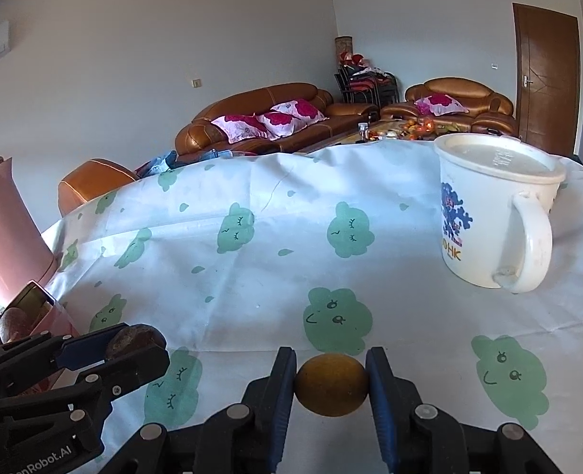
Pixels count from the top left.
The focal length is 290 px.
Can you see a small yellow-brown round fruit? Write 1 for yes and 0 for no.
1

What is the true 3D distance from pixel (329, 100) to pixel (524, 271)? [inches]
147.9 in

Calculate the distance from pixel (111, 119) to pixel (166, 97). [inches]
22.3 in

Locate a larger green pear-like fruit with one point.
no larger green pear-like fruit in view

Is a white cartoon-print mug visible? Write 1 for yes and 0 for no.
1

